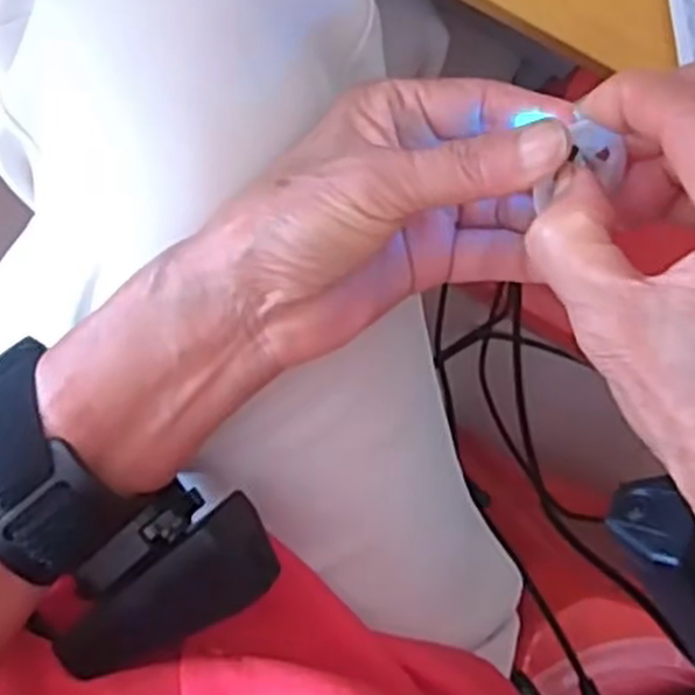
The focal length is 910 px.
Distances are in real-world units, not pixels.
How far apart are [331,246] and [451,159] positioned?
0.04 m

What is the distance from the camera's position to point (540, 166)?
0.781 ft

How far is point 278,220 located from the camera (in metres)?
0.25

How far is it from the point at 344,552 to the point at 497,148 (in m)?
0.17

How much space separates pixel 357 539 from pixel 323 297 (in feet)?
0.38

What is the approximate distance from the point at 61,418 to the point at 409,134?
13.3cm

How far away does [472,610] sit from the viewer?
1.297 feet

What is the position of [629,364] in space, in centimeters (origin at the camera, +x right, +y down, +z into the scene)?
(6.8, 0.3, 22.4)

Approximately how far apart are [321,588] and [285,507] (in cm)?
3.2

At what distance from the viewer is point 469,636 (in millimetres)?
391

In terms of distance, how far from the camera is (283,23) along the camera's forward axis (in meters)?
0.28

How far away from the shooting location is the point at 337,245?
249mm

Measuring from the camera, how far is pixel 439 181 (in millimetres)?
245

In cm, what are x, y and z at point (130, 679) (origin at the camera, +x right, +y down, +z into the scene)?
(-6.8, 10.1, 30.6)

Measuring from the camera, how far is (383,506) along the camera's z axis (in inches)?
13.57

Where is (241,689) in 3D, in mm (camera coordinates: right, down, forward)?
(-33, 104, 307)

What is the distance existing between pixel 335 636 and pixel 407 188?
0.564 ft

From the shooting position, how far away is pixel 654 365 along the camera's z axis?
0.22 m
